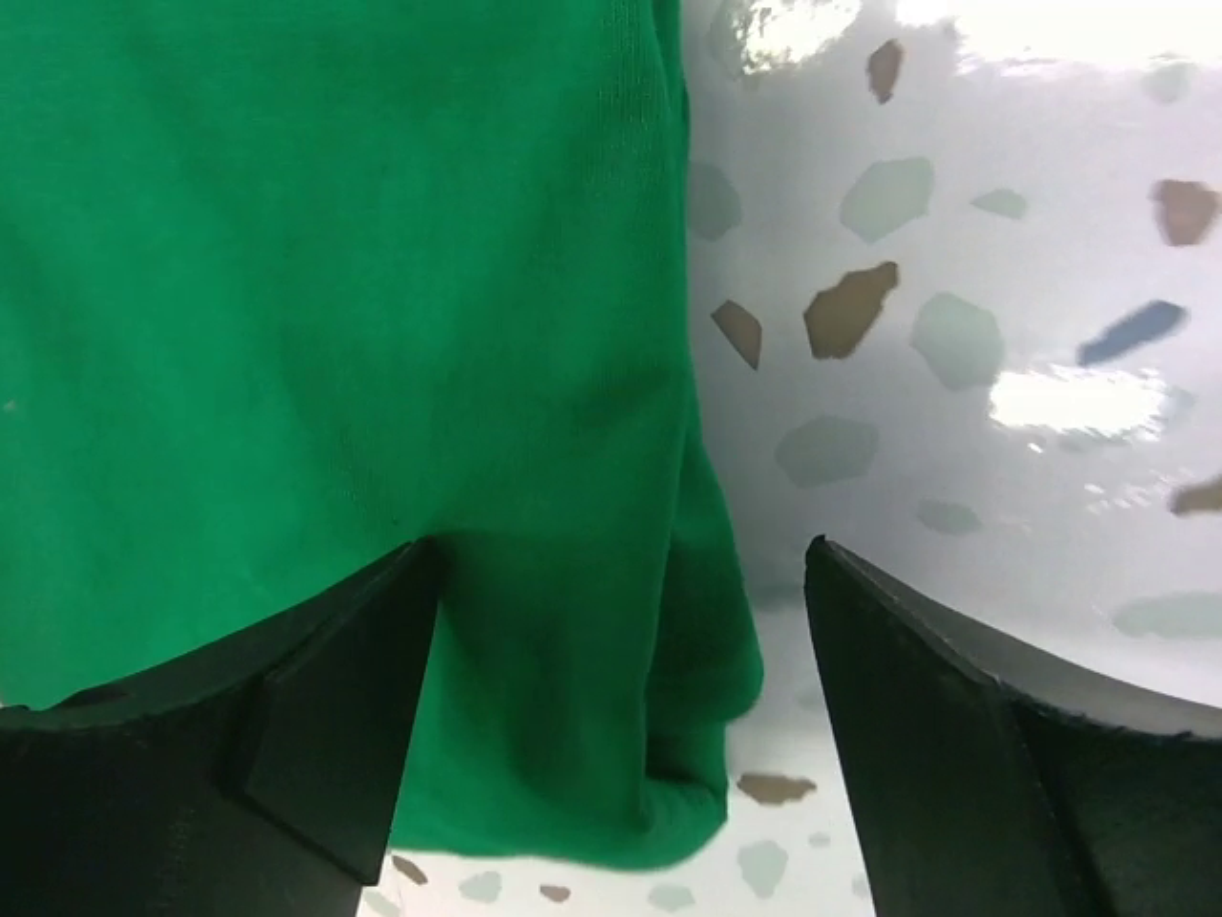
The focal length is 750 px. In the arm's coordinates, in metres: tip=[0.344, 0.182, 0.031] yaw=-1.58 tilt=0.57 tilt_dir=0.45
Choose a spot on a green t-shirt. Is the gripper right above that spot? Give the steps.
Green t-shirt: at (340, 256)
Where the gripper would land: (619, 560)
Offset right in the picture ≈ -0.049 m
Offset up in the picture ≈ 0.059 m
Picture right, in the arm's axes = (cos(yaw), sin(yaw)) = (cos(-1.58), sin(-1.58)) = (-0.009, -1.000)
Picture up, in the arm's axes = (-sin(yaw), cos(yaw)) = (1.000, -0.009)
Move = offset right · picture right + offset up · picture up = -0.049 · (-0.009, -1.000) + 0.059 · (1.000, -0.009) = (0.059, 0.048) m
Target = tip + move = (0.344, 0.182) + (0.059, 0.048) = (0.403, 0.230) m
Distance to move = √(0.059² + 0.048²) = 0.076 m
Lined up (within 0.02 m)? 0.076 ≥ 0.02, so no
